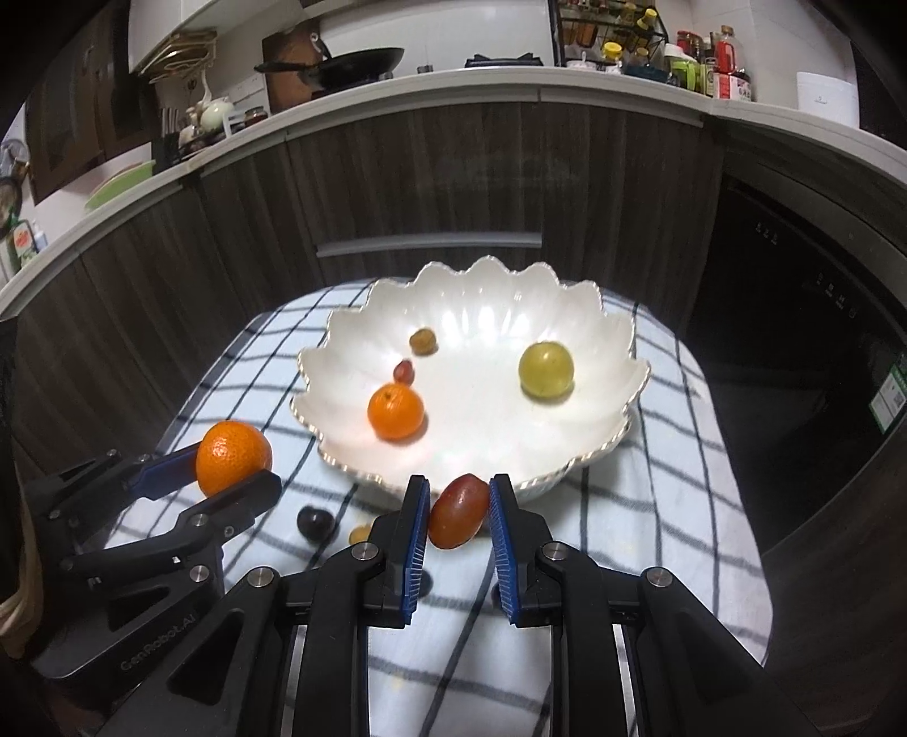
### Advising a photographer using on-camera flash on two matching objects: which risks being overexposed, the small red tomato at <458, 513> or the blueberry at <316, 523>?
the small red tomato

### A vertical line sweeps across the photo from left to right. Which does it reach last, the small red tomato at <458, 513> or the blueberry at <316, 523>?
the small red tomato

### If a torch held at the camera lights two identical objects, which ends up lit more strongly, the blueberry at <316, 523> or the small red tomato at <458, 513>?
the small red tomato

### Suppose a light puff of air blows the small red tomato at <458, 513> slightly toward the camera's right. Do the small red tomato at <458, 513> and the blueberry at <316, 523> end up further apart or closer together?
further apart

